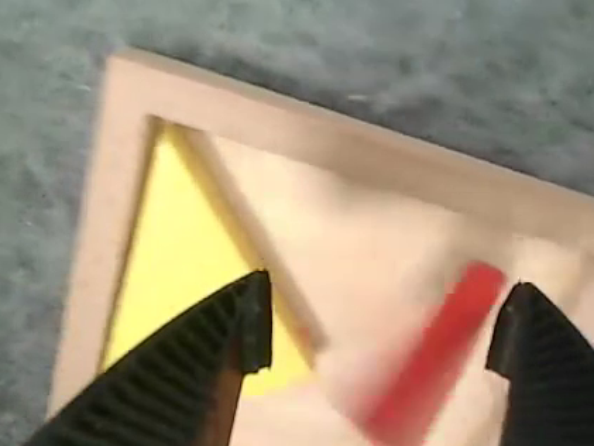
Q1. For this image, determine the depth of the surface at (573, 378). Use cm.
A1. 9.7cm

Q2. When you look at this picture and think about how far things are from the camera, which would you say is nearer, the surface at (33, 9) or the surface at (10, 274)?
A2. the surface at (33, 9)

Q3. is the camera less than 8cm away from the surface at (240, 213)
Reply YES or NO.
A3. NO

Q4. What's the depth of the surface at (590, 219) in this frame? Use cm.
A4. 13.7cm

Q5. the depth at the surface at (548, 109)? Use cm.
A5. 13.5cm

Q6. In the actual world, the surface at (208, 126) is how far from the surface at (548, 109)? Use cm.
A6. 7.3cm

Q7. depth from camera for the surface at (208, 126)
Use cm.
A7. 13.2cm

